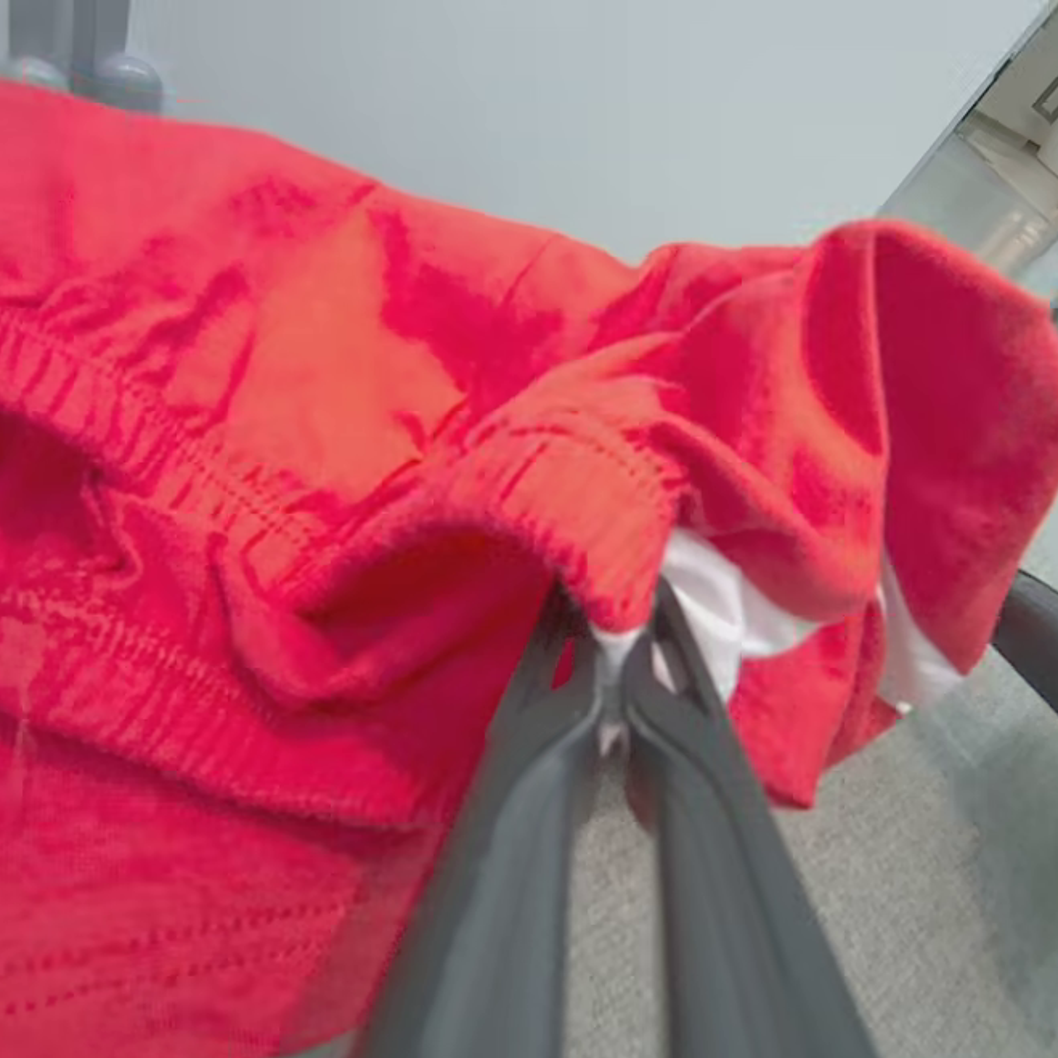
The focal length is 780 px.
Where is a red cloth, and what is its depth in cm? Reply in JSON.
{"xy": [113, 435], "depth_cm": 11.1}
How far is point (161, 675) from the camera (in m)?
0.112
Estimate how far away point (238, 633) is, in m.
0.115
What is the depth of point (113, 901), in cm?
10.2
